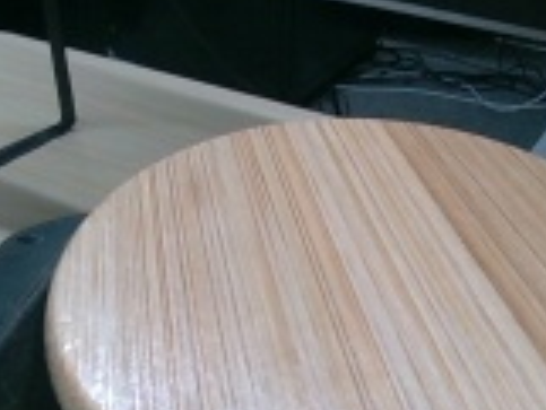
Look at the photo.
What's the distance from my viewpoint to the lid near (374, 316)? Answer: 6.3 centimeters
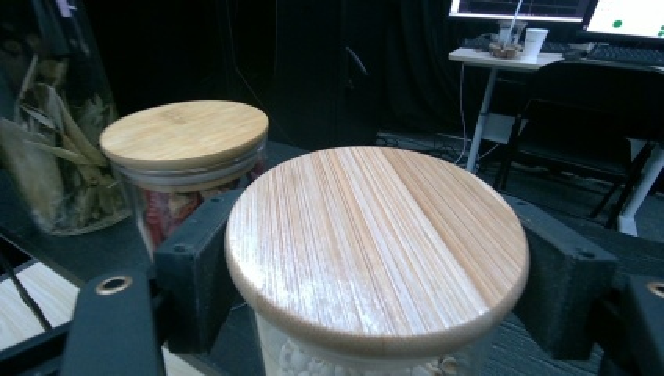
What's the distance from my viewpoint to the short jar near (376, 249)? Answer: 6.0 centimeters
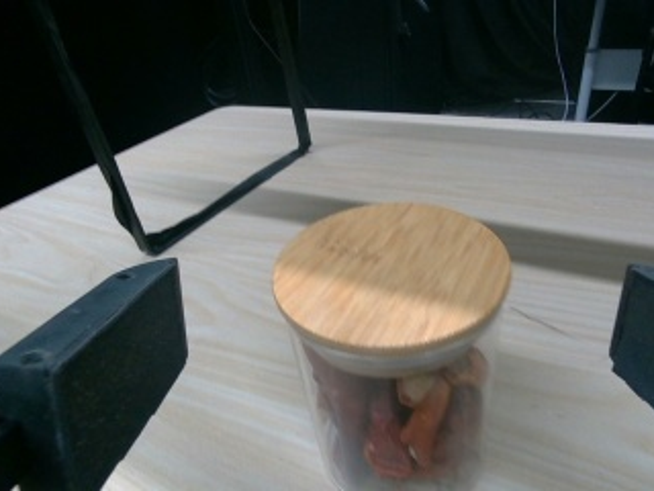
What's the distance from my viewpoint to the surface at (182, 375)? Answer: 21.7 centimeters
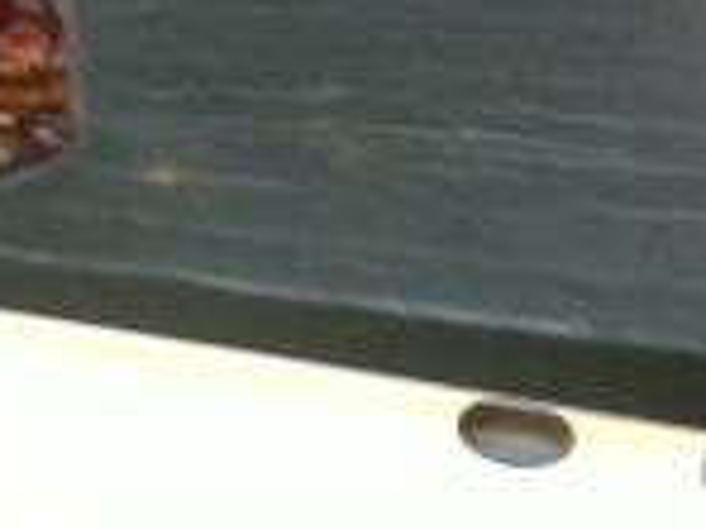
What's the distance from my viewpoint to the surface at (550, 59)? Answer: 27.5 centimeters
